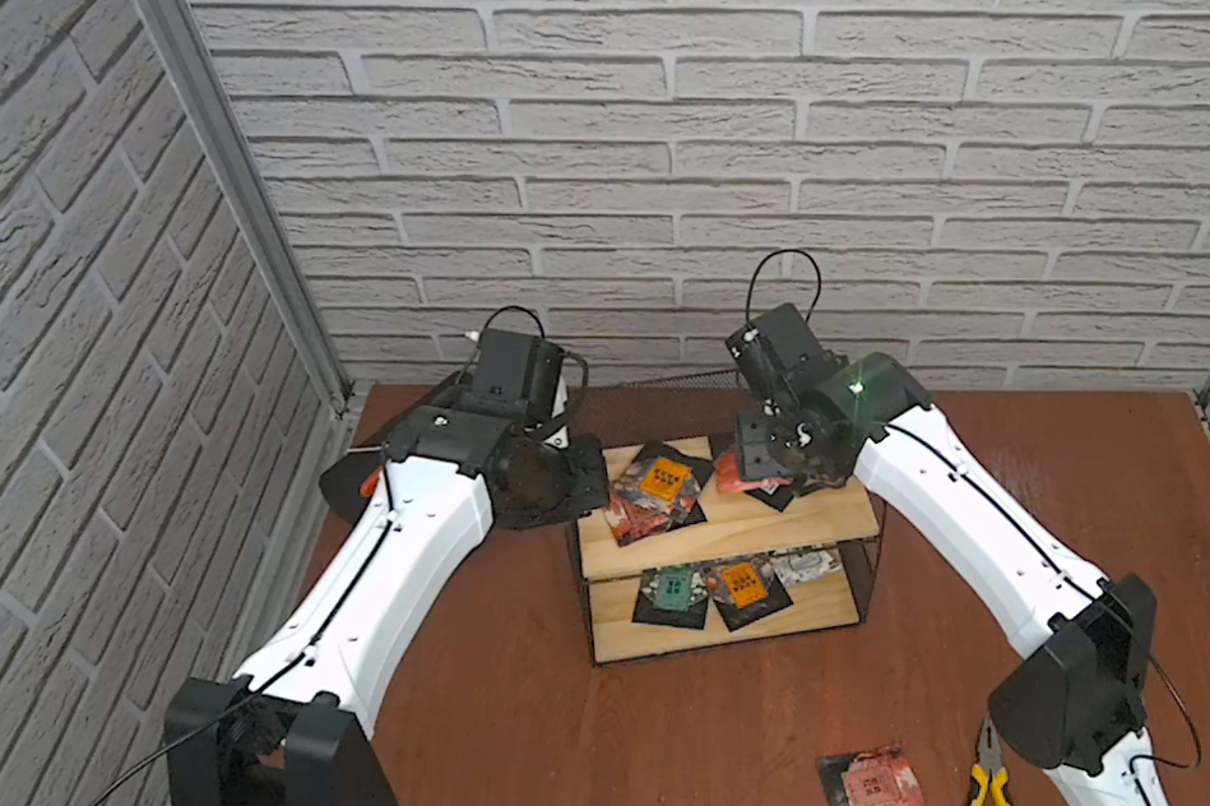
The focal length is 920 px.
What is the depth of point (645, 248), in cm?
110.3
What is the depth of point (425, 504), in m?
0.557
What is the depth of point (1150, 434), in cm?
120.4
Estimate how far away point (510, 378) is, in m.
0.664
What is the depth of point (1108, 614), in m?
0.618
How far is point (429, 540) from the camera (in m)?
0.540
